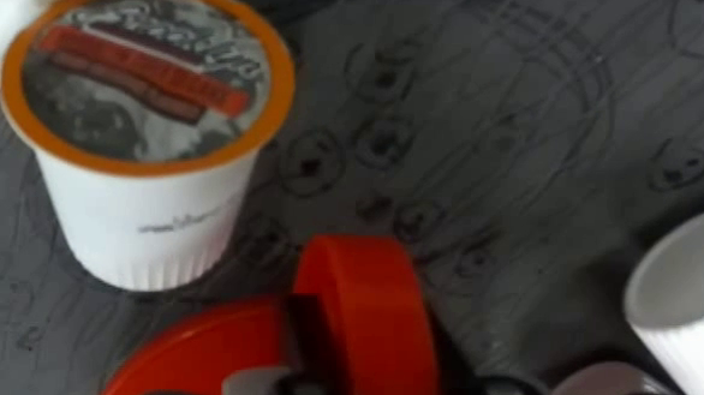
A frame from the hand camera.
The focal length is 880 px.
Can you tell how far the surface at (369, 79) is from the camera? -> 17.7 centimetres.
Please tell me the depth of the surface at (489, 358) as seen from the camera. -> It's about 22.9 centimetres away.
Quick one: depth of the surface at (566, 365)? -> 23.1 centimetres from the camera.
Work out how far the surface at (142, 333) is from the surface at (174, 167). -> roughly 10.1 centimetres
Depth estimate for the surface at (663, 25), please. -> Close to 17.2 centimetres.
